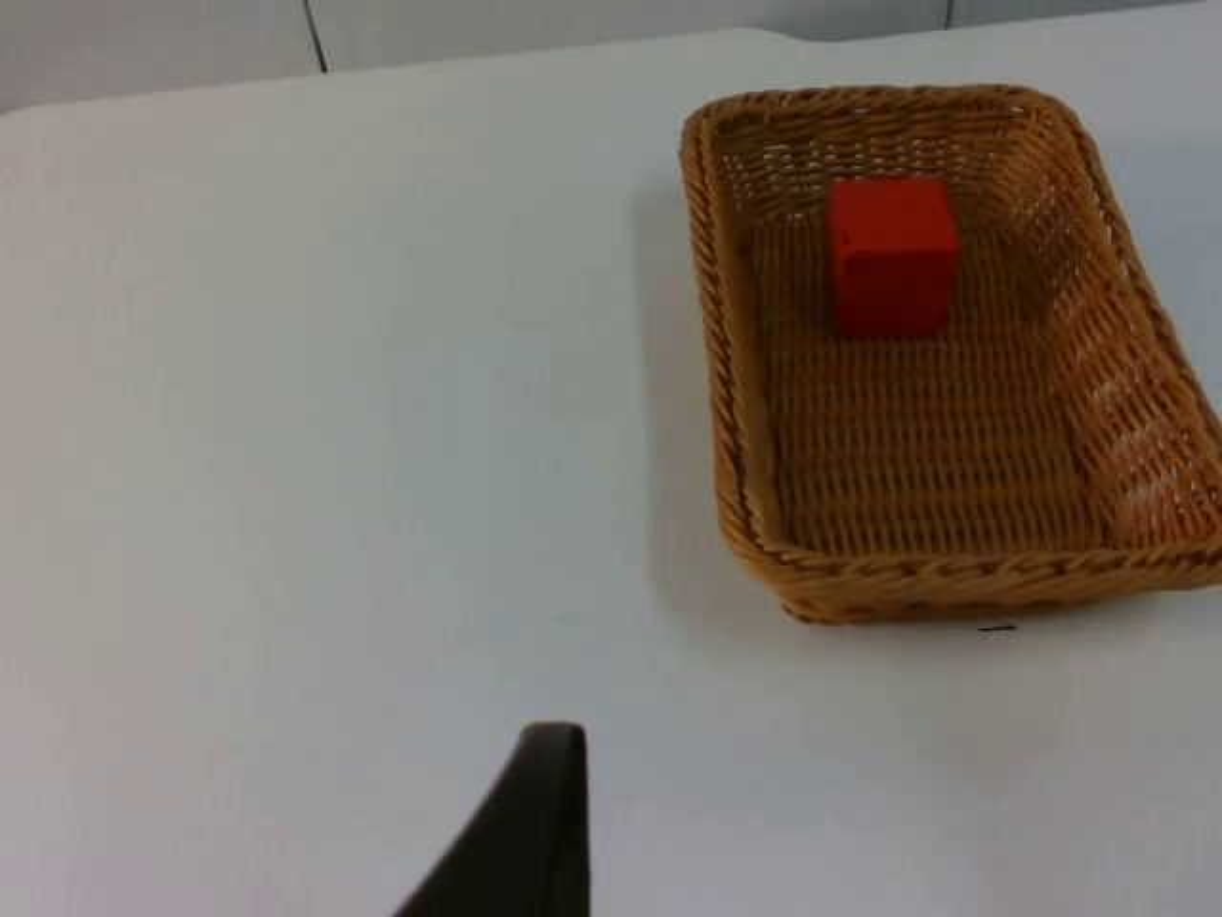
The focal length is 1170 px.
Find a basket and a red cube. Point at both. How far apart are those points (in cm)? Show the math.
Basket: at (1020, 459), depth: about 49.7 cm
Red cube: at (892, 243), depth: about 50.6 cm
Difference across the image: about 10.6 cm
Depth difference = 50.6 - 49.7 = 0.9 cm
Distance = sqrt(difference across the image^2 + depth difference^2) = sqrt(10.6^2 + 0.9^2) = 10.6 cm
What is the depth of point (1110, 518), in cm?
47.2
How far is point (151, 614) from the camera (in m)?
0.480
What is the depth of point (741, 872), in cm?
40.2
